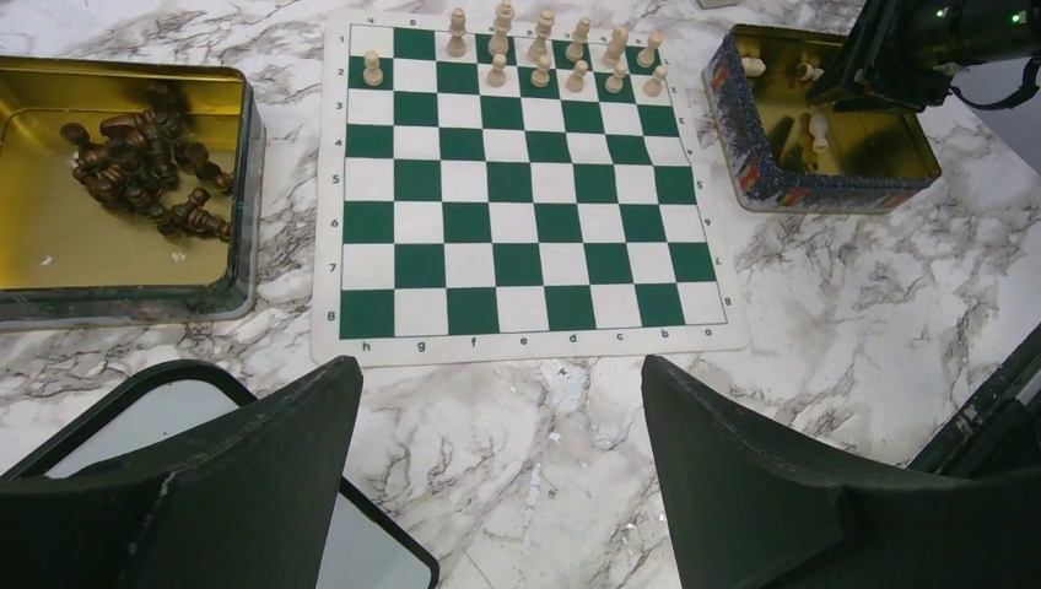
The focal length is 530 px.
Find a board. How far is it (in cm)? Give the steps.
Location: (518, 236)
Edges: (318, 188), (709, 178)
Span in the image = √((709 − 318)² + (188 − 178)²) = 391 px
Real span ≈ 33.2 cm
Distance = focal length × real span / span in the image = 530 × 33.2 / 391 = 45.0 cm
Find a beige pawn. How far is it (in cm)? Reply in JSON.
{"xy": [576, 80], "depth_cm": 48.3}
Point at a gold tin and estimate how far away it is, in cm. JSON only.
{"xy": [92, 269], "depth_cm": 34.7}
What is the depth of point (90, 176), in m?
0.357
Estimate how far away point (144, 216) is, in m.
0.365
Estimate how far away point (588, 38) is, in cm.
52.1
